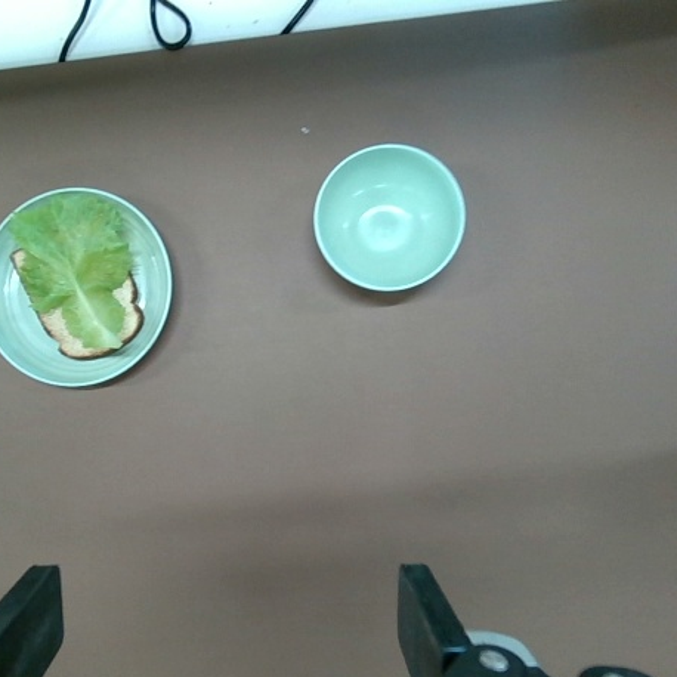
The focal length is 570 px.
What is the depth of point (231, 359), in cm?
57.9
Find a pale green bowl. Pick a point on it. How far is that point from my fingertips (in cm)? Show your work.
Where the fingertips would meet: at (231, 577), depth ≈ 16.4 cm
Pale green bowl: at (389, 215), depth ≈ 55.8 cm
Ahead = object depth - fingertip depth = 55.8 - 16.4 = 39.4 cm
Right of the fingertips ≈ 12.9 cm
Down from the fingertips ≈ -20.5 cm
Total distance = √(ahead² + right² + down²) = √(39.4² + 12.9² + (-20.5)²) = 46.2 cm
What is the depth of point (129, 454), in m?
0.584
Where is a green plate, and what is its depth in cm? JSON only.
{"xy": [12, 324], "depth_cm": 58.3}
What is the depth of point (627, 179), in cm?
55.3
